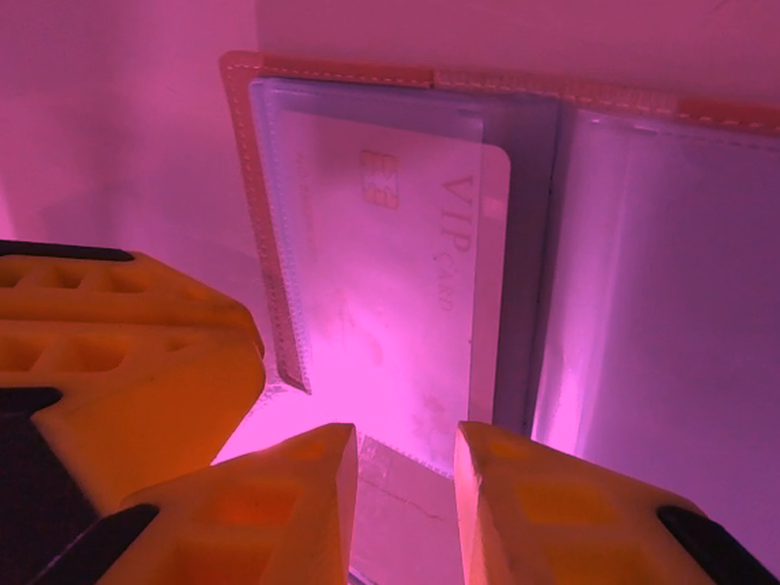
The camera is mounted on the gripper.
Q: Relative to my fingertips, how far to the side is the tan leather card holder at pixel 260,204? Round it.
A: The lateral move that lines the hand up with the tan leather card holder at pixel 260,204 is 0.04 meters to the left.
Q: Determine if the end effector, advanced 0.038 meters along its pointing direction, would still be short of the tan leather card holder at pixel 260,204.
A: Yes
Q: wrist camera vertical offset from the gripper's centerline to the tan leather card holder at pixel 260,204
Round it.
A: In the gripper's frame, the tan leather card holder at pixel 260,204 sits relative to its pointing line, up or down, at 0.02 meters up.
